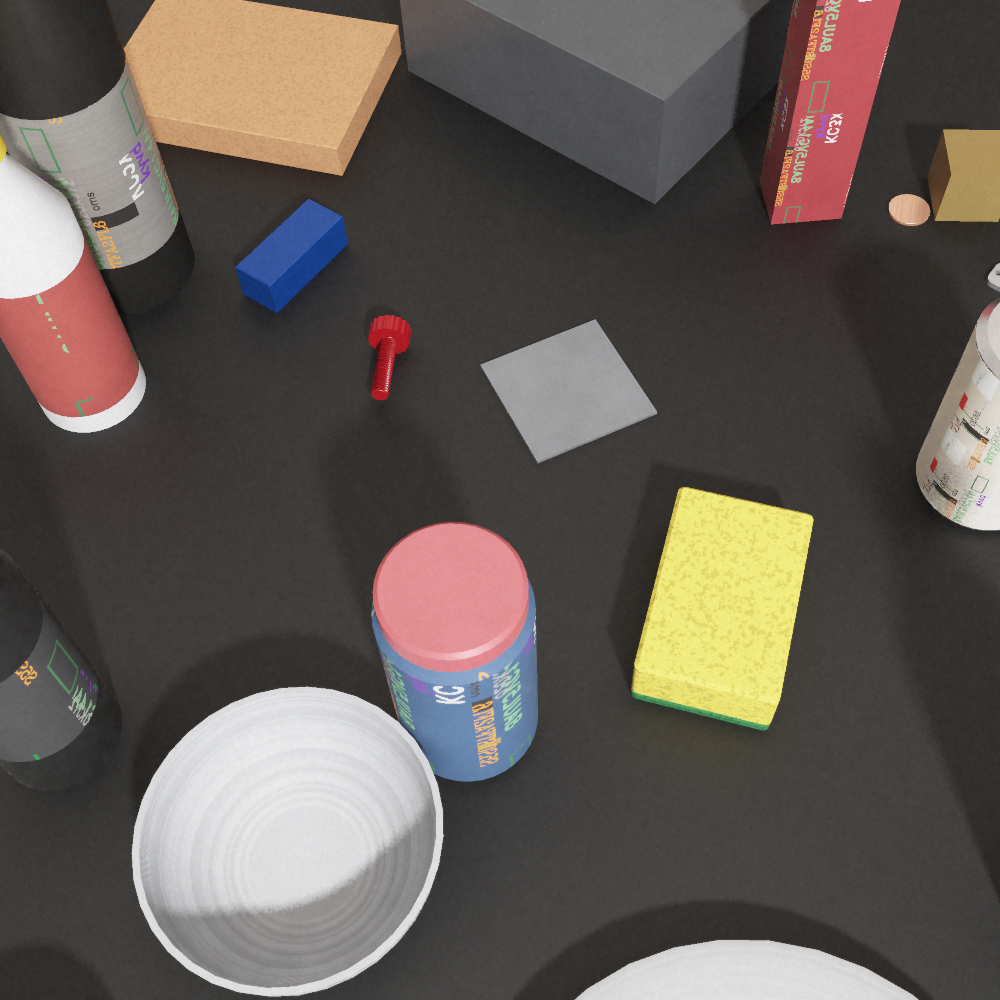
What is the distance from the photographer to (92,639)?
65.2 centimetres

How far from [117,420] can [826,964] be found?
1.530ft

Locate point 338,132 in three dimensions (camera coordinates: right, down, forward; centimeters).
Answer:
(-10.2, -23.3, 80.7)

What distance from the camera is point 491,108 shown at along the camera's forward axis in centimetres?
83.8

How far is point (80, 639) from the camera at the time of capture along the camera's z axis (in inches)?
25.67

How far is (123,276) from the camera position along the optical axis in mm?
738

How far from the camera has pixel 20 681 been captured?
523 millimetres

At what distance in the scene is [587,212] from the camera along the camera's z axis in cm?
79.6

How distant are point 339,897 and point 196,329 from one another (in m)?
0.352

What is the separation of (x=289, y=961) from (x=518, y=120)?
535mm

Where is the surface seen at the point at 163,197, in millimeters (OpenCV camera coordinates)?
(-191, -172, 724)

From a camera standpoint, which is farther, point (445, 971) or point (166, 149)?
point (166, 149)

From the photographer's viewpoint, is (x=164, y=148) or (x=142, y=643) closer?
(x=142, y=643)

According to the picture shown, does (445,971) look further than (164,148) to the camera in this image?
No

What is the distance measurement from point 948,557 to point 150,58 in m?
0.599

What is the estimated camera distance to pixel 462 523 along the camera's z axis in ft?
1.705

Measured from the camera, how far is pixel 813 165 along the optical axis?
74.5 centimetres
